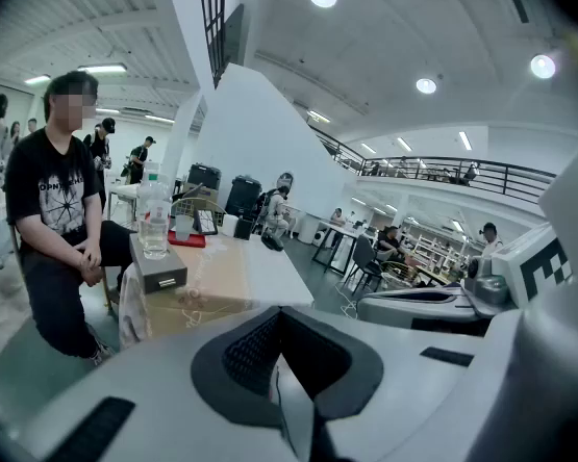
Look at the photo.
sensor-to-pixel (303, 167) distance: 3.7 meters.
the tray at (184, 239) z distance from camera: 0.6 meters.
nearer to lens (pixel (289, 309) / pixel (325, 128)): Pixel (289, 309).
